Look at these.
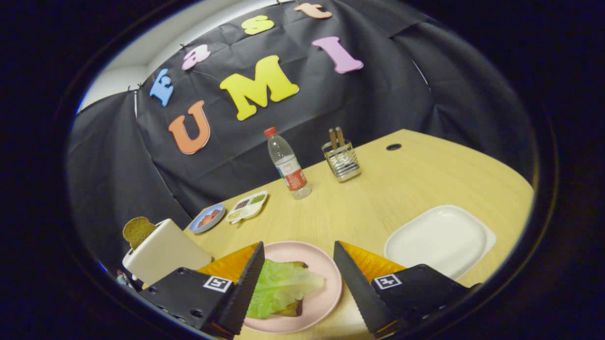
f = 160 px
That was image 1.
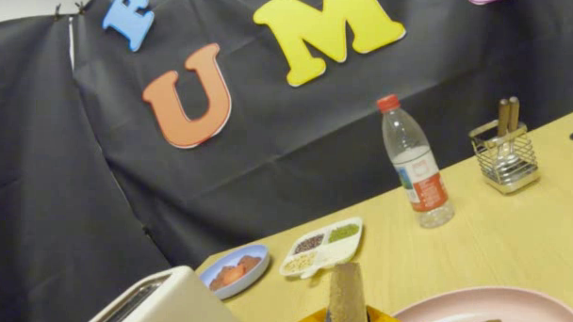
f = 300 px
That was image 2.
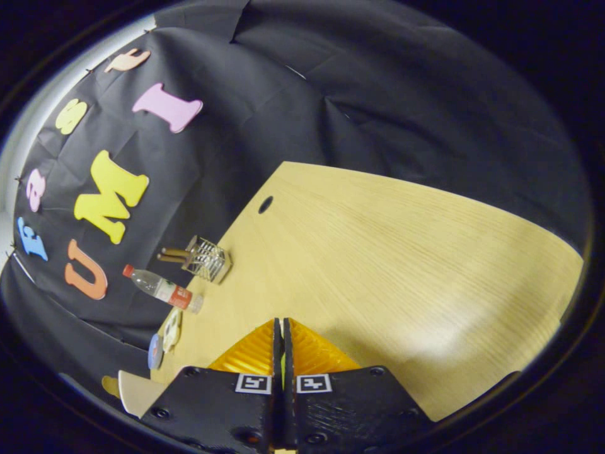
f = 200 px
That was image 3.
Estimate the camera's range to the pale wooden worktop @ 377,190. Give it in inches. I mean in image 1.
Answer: 13.3 in
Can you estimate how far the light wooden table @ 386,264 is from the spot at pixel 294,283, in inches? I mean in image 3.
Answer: 5.4 in
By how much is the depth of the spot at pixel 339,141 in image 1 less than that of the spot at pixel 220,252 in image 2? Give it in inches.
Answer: 23.6 in
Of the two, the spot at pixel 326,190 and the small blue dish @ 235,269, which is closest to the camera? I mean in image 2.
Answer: The small blue dish @ 235,269
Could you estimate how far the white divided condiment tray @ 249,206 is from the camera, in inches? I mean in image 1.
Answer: 20.5 in
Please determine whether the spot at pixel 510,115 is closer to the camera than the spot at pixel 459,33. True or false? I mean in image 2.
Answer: True
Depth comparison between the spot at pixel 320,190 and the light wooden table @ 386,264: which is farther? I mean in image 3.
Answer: The spot at pixel 320,190
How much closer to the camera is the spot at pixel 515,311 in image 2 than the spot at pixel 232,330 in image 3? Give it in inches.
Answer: 5.5 in
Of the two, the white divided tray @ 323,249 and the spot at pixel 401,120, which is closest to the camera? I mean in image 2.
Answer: The spot at pixel 401,120
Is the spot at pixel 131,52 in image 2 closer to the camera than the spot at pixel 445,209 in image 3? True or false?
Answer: False
